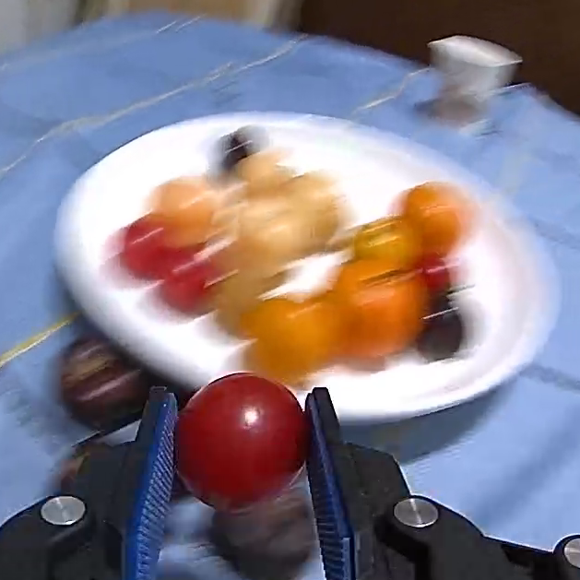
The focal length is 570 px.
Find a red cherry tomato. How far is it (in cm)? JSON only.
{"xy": [240, 433], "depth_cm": 11.0}
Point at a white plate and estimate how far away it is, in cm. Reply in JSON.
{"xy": [506, 301], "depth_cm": 28.3}
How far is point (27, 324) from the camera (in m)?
0.267
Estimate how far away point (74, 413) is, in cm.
22.1
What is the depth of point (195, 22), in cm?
73.4
